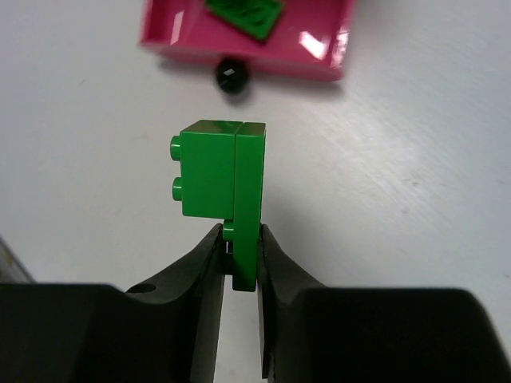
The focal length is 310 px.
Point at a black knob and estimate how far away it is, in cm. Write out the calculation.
Pixel: (231, 72)
Endpoints: (232, 59), (232, 93)
Span in the image = 93 - 59 = 34 px
Real span: about 2.6 cm
Depth = focal length * real span / span in the image = 310 * 2.6 / 34 = 23.7 cm
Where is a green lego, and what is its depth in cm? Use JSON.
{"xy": [254, 16], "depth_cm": 26.0}
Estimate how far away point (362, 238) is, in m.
0.25
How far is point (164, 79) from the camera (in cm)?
30.5
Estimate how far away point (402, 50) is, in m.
0.25
